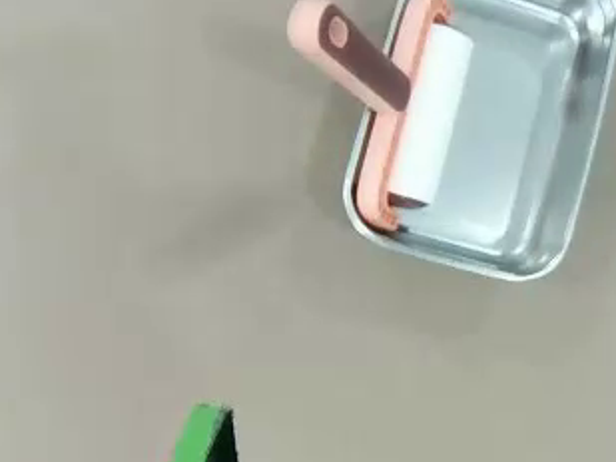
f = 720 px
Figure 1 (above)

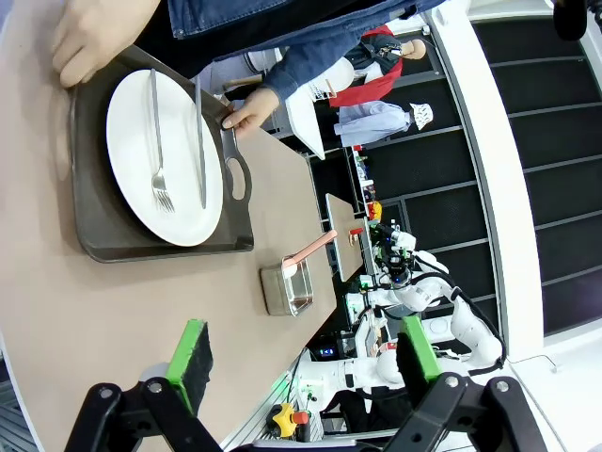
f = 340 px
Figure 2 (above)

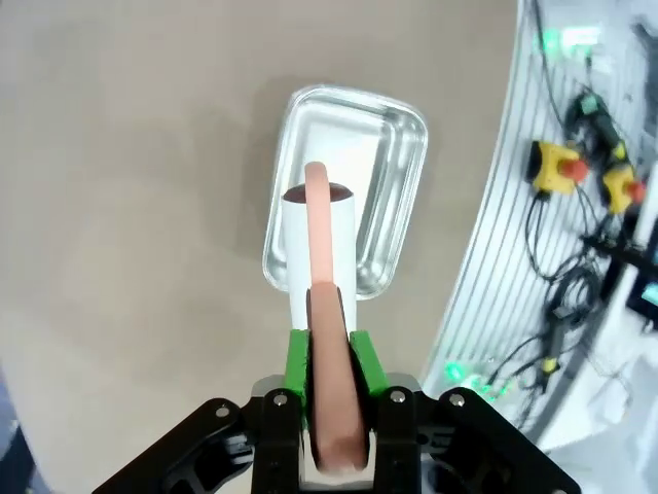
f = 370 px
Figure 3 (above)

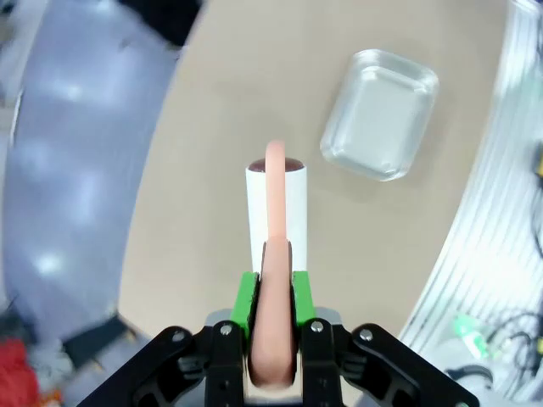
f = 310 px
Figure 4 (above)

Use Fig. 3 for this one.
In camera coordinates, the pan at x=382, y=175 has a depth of 37.9 centimetres.
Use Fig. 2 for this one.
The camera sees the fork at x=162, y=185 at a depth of 42.5 centimetres.
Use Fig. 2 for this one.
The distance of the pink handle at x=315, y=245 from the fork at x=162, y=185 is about 37.5 centimetres.
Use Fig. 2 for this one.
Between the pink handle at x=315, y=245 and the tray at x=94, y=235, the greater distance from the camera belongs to the pink handle.
